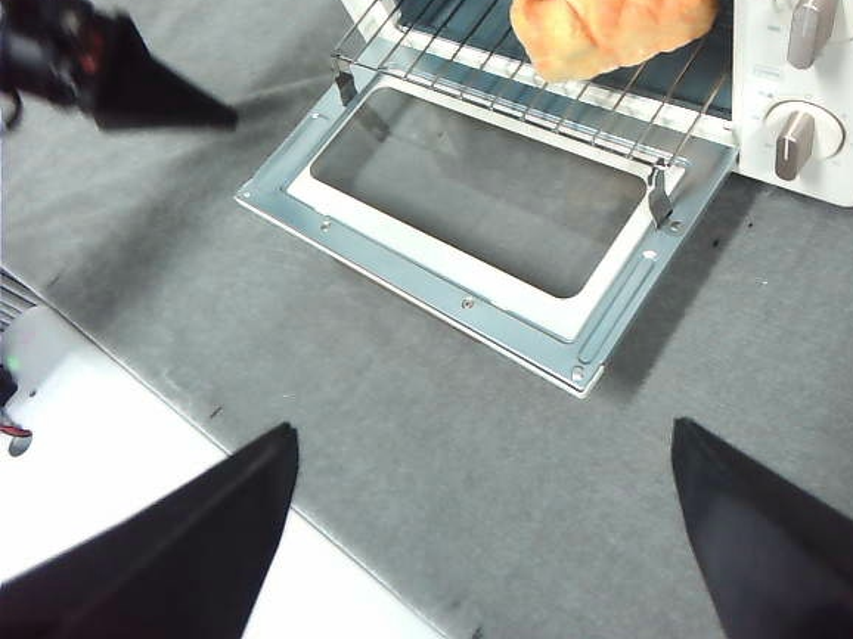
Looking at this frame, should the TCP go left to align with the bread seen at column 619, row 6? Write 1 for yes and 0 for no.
0
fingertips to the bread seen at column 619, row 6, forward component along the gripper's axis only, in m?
0.259
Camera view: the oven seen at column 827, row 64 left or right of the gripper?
right
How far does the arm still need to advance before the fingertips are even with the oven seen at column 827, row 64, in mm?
190
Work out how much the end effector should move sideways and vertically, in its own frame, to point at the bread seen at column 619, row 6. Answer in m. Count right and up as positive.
(0.067, 0.080)
